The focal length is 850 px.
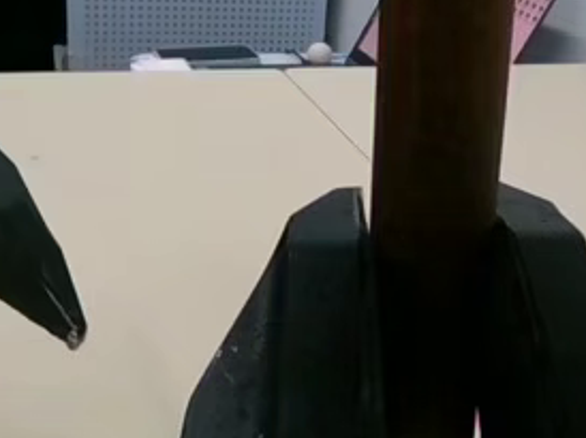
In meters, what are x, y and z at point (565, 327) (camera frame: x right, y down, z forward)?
(0.022, 0.009, 0.068)

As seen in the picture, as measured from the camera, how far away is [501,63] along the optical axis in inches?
2.84

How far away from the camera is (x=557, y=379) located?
0.211ft

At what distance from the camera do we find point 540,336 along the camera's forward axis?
0.221 feet

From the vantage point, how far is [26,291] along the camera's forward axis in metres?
0.162

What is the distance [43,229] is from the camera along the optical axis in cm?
16.2

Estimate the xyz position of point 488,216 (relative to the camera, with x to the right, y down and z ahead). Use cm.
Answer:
(1.8, 0.0, 7.8)

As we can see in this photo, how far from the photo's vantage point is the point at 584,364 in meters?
0.065

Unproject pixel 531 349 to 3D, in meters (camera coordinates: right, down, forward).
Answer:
(0.019, 0.010, 0.068)

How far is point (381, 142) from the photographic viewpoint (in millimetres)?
77

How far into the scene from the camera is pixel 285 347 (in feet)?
0.220

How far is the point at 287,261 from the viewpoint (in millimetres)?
75
